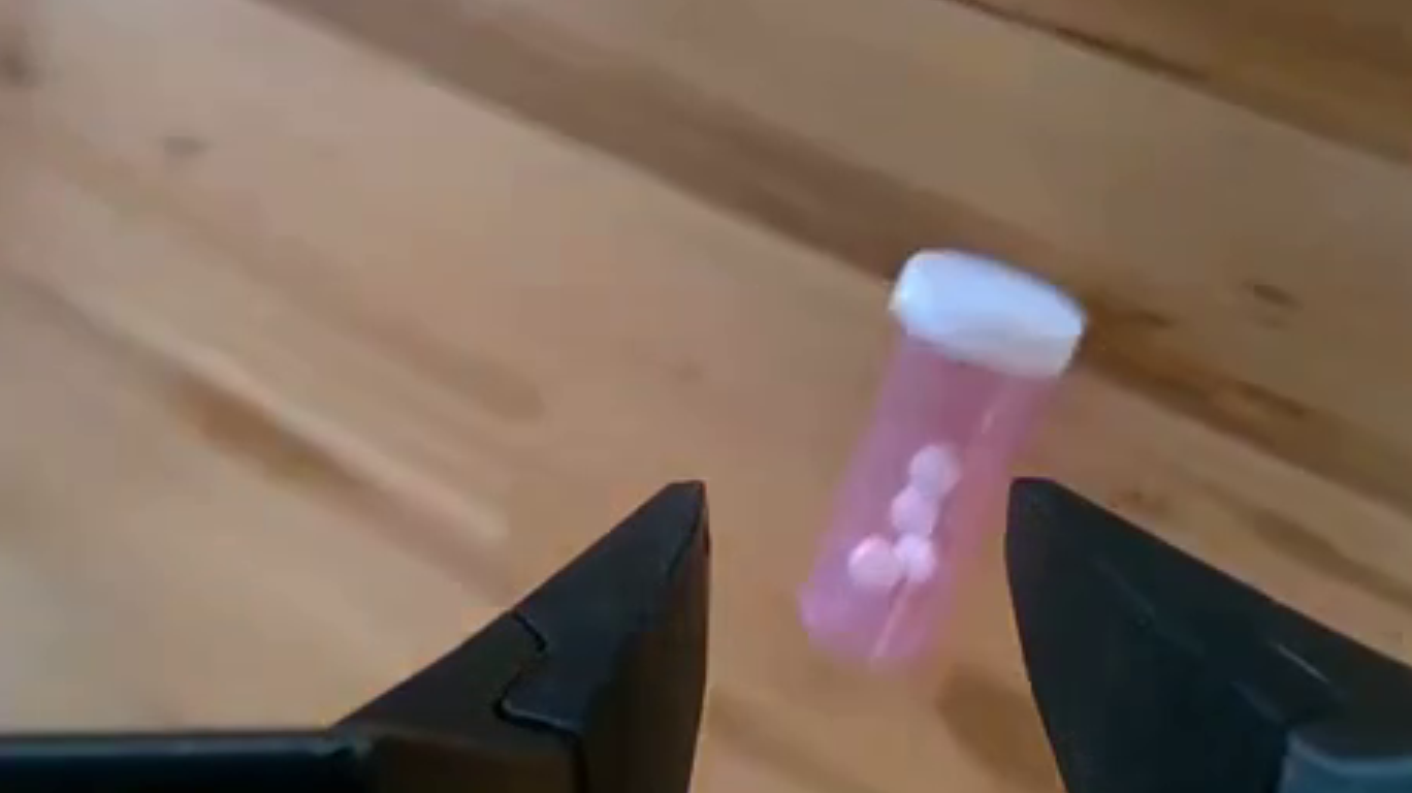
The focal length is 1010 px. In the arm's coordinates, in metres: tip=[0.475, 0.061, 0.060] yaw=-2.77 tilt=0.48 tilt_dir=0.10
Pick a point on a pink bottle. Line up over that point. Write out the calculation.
Pink bottle: pixel (989, 320)
Spot straight below the gripper: (1008, 389)
Error right in the image ≈ -0.002 m
Error up in the image ≈ 0.012 m
Image right, in the arm's axes = (cos(yaw), sin(yaw)) = (cos(-2.77), sin(-2.77)) = (-0.932, -0.363)
Image up, in the arm's axes = (-sin(yaw), cos(yaw)) = (0.363, -0.932)
Move = error right × image right + error up × image up = -0.002 × (-0.932, -0.363) + 0.012 × (0.363, -0.932) = (0.006, -0.010) m
New position = tip + move = (0.475, 0.061) + (0.006, -0.010) = (0.481, 0.051) m
Length of the move = √(0.006² + (-0.010)²) = 0.012 m
Lined up before moving (within 0.02 m)? 0.012 < 0.02, so yes
